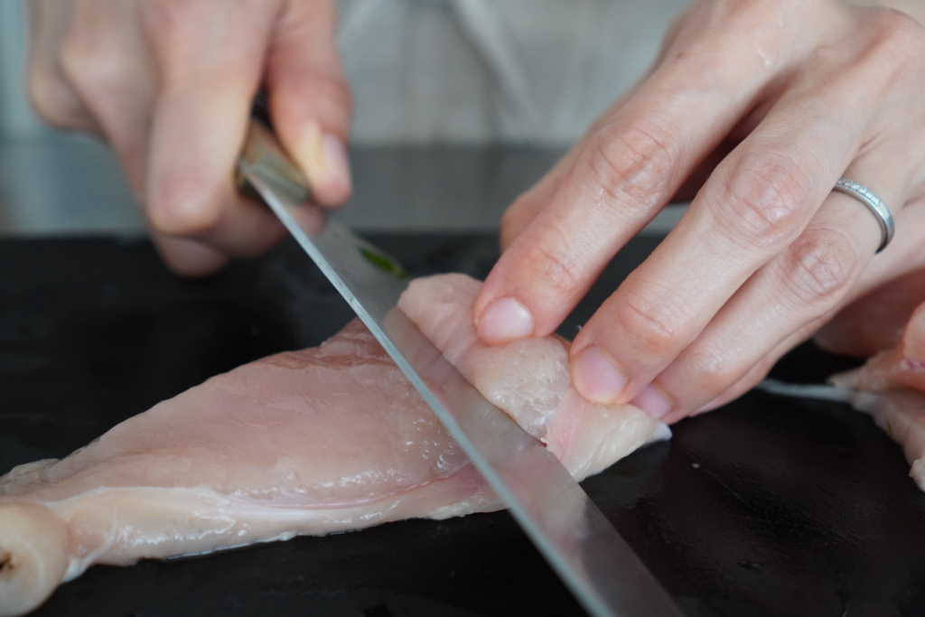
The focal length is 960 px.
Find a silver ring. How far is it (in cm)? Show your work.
Pixel: (872, 206)
Edges: (845, 178), (892, 238)
Size in the image = √((892 - 845)² + (238 - 178)²) = 76 px
Real size ≈ 1.9 cm
Distance = focal length · real size / size in the image = 960 · 1.9 / 76 = 24.0 cm
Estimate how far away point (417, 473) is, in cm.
22.1
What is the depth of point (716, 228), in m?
0.219
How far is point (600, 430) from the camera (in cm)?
22.7
